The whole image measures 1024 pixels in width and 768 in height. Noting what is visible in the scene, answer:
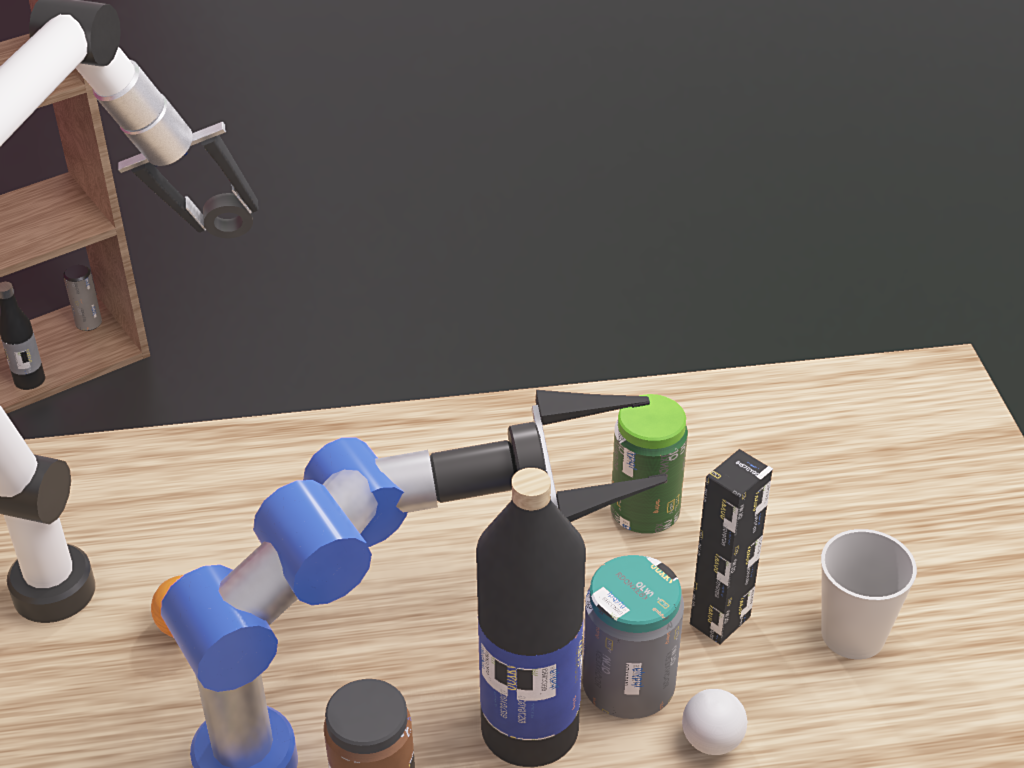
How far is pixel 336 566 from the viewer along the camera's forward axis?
122.2 centimetres

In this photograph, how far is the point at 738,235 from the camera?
342.7cm

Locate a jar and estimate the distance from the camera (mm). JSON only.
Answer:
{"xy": [368, 727], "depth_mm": 1222}

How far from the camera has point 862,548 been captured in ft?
4.773

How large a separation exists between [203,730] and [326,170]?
2.403 metres

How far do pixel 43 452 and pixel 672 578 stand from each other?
71.8cm

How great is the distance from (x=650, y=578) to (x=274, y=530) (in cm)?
33.6

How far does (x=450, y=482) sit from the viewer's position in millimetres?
1384

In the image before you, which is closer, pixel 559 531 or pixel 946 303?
pixel 559 531

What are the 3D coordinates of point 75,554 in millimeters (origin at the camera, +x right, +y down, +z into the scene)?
(-422, 165, 1514)

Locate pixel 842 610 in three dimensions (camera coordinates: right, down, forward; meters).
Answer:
(0.298, 0.204, 1.411)

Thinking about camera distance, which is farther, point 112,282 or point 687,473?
point 112,282

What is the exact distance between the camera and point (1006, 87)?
152.83 inches

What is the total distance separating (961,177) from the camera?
3590 millimetres

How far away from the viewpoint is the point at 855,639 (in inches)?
56.46

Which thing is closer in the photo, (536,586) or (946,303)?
(536,586)

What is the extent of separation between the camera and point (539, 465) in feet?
4.519

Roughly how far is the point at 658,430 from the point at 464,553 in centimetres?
23.4
